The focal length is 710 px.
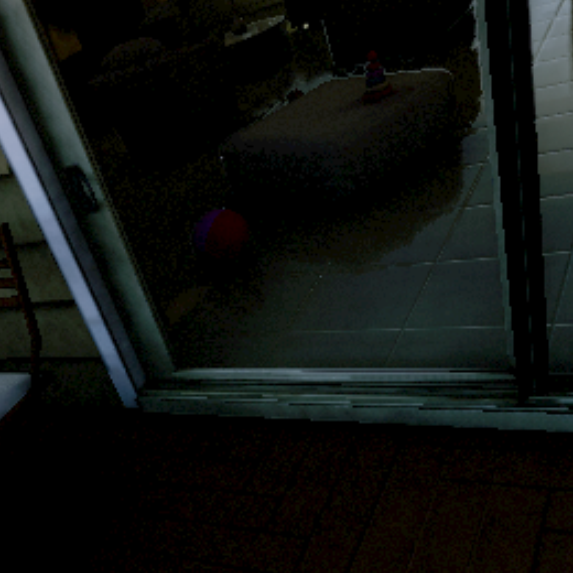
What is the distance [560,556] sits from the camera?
170 centimetres

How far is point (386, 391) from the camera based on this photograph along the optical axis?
2.35 m

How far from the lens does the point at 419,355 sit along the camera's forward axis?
259 cm

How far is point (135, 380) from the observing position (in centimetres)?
272

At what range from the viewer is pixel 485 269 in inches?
118

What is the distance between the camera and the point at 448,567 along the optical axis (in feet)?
5.69

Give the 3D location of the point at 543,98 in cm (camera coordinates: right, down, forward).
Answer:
(138, -97, 455)

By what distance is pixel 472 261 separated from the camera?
3.10 meters

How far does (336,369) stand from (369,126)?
5.80 feet

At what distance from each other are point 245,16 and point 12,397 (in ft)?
29.8

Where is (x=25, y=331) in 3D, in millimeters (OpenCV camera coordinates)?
(-1077, 189, 2792)

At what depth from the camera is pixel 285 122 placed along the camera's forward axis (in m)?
4.28

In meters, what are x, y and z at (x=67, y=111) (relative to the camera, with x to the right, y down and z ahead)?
(-0.70, -0.53, 2.29)

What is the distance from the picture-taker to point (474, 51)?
5.86m

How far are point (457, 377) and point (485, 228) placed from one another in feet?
3.96
